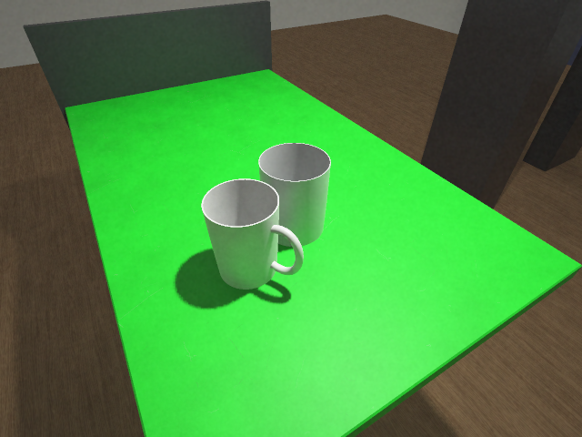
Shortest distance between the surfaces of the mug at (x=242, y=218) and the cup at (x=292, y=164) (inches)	0.5
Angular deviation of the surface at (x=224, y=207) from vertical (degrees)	3
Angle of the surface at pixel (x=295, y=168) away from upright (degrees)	1
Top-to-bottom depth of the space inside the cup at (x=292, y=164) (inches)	4.5
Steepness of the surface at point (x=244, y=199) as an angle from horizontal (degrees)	88
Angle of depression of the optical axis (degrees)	41
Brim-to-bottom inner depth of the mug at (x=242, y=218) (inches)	4.2
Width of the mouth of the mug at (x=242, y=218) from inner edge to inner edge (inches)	3.4
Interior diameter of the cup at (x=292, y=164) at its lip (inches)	3.7
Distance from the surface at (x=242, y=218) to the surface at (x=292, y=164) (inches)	4.6
